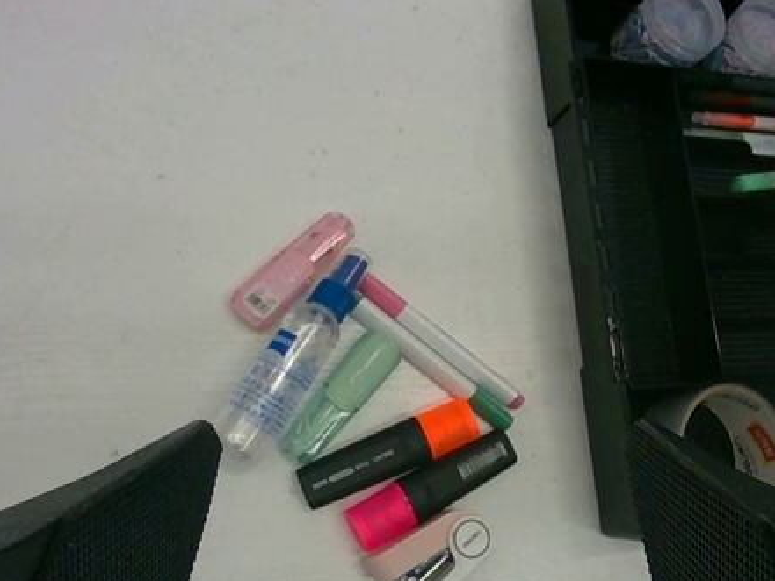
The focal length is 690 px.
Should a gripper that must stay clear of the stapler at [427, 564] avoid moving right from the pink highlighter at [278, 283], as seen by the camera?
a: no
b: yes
b

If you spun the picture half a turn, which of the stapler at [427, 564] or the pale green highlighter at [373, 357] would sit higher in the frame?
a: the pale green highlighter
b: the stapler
b

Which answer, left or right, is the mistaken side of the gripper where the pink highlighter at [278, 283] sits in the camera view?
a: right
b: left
a

